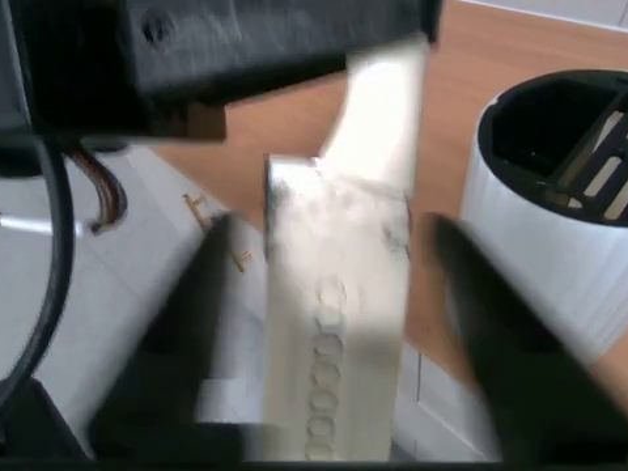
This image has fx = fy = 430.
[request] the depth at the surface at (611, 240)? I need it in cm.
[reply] It's 23 centimetres away.
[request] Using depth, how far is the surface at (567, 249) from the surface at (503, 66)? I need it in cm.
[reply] 49 centimetres
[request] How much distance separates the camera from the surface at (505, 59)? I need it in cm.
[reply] Around 65 centimetres.
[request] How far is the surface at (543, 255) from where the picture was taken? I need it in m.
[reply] The camera is 0.26 metres from the surface at (543, 255).
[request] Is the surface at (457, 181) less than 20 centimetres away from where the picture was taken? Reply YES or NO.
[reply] NO.
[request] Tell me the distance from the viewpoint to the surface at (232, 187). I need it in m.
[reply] Maybe 0.58 metres.
